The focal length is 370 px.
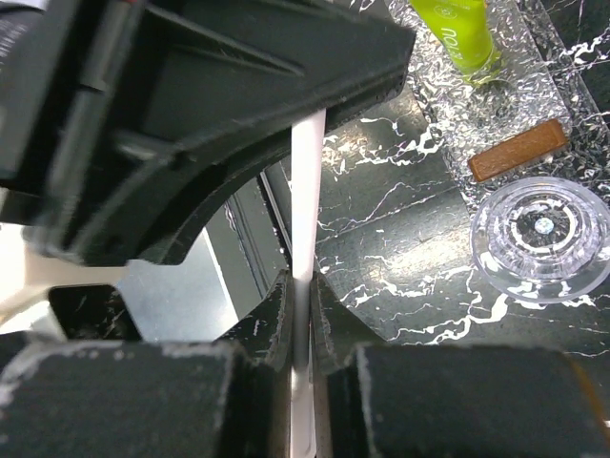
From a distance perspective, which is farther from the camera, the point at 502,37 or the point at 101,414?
the point at 502,37

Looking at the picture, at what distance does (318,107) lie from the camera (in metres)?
0.12

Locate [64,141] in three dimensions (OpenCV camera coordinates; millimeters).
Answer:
(-68, -25, 103)

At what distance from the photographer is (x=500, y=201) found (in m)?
0.32

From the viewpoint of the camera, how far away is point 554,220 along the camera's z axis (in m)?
0.30

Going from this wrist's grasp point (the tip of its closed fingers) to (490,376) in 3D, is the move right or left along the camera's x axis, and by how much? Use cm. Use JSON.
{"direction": "right", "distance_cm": 1.8}

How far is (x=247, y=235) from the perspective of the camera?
507 millimetres

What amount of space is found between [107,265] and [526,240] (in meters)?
0.32

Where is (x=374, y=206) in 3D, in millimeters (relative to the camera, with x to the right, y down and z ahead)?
(70, -28, 402)

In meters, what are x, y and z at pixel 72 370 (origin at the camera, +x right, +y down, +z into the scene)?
(-0.021, 0.012, 0.033)

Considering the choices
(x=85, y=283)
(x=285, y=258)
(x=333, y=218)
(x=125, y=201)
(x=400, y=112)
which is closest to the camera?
(x=125, y=201)

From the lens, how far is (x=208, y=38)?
0.11 meters

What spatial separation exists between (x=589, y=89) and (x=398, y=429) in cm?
35.6

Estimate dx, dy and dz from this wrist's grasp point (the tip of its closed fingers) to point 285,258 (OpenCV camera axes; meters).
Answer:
(-0.028, 0.012, 0.328)

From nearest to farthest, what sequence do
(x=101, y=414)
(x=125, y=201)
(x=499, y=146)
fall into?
(x=101, y=414) → (x=125, y=201) → (x=499, y=146)

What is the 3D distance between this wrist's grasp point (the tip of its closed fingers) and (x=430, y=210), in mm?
255

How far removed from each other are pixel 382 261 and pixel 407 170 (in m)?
0.10

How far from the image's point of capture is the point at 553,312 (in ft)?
1.05

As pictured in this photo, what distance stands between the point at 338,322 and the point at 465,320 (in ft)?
1.03

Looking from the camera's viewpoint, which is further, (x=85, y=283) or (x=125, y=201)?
(x=85, y=283)

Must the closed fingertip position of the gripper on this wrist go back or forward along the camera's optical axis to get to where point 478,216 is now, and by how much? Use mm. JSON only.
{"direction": "forward", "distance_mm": 190}

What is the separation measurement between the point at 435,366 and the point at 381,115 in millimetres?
380

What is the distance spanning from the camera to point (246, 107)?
0.12 metres

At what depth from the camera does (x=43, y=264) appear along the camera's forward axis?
0.12 m

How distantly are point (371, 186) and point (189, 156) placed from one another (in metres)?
0.31

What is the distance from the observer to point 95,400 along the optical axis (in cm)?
3.1

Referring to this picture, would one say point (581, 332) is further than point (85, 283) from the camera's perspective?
Yes
